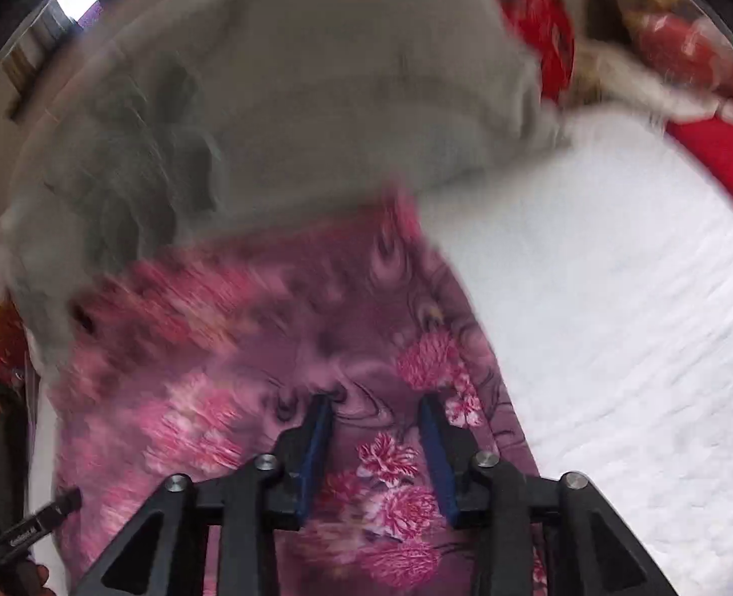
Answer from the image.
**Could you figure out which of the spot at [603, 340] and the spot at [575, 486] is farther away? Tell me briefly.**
The spot at [603, 340], by depth.

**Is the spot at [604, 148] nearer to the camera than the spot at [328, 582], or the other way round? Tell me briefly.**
The spot at [328, 582] is closer to the camera.

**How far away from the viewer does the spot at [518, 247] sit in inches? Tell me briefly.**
About 6.4in.

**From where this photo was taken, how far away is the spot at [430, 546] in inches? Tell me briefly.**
Approximately 3.2in.

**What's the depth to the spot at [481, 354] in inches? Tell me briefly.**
5.1in from the camera.

